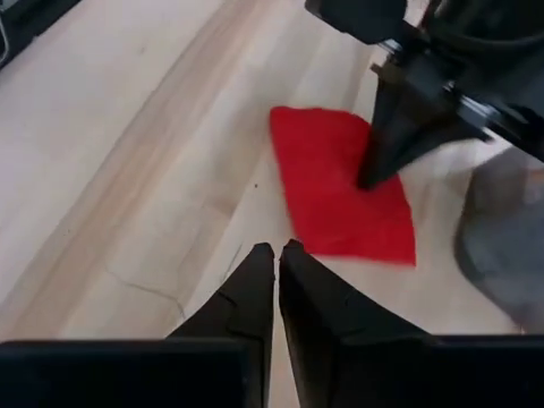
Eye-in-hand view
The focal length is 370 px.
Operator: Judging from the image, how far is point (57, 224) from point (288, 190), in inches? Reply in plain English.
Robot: The segment joining point (57, 224) and point (288, 190) has a length of 5.2in.
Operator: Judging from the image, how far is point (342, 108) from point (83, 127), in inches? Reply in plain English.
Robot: The segment joining point (342, 108) and point (83, 127) has a length of 7.3in.
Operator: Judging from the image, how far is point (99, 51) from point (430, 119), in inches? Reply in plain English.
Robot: The segment joining point (99, 51) and point (430, 119) has a length of 7.9in.
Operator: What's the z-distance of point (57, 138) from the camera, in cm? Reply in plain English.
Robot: Along the camera's viewing axis, point (57, 138) is 17.8cm out.
